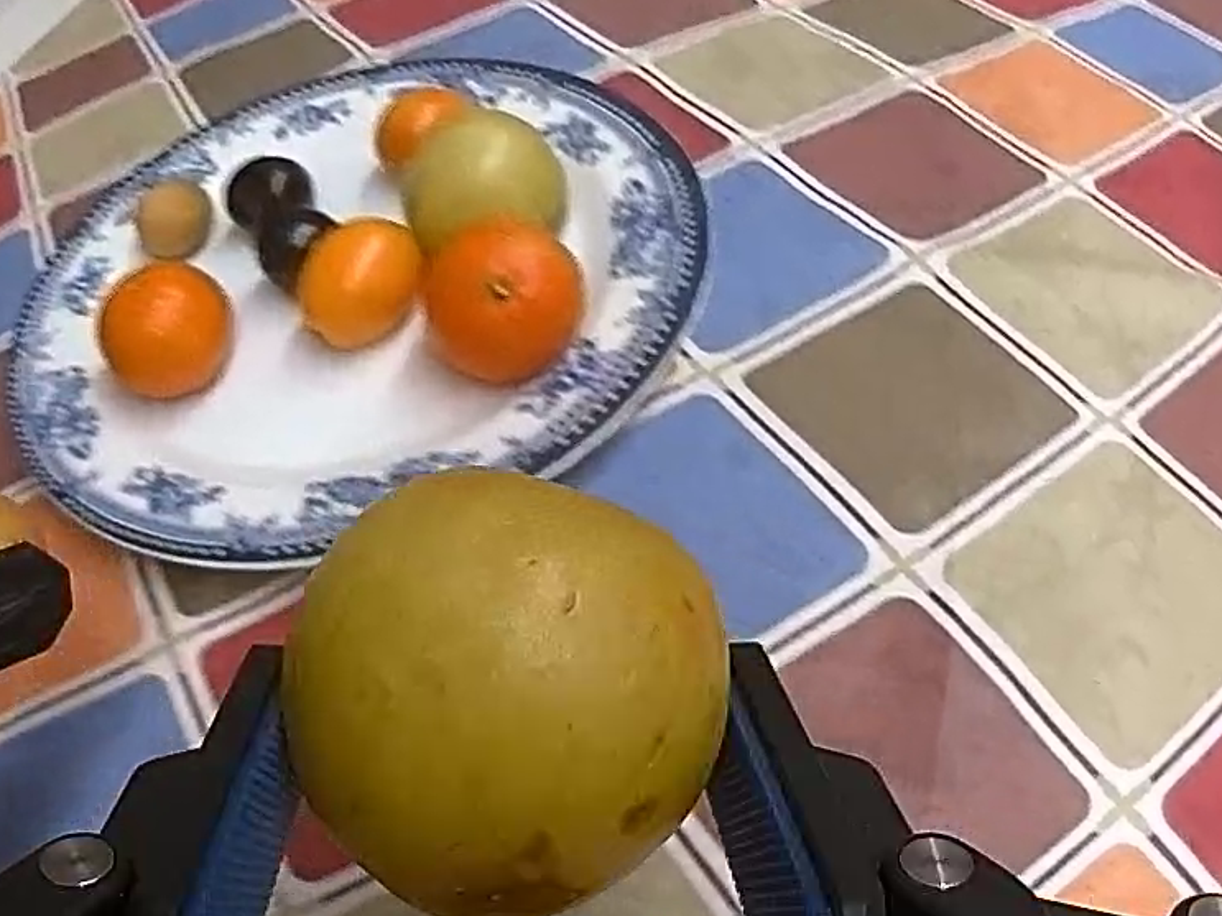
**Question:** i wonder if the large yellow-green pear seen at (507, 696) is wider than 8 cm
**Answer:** No.

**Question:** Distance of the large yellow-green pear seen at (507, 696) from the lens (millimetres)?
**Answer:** 92

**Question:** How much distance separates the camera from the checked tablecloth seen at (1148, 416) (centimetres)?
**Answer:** 22.6

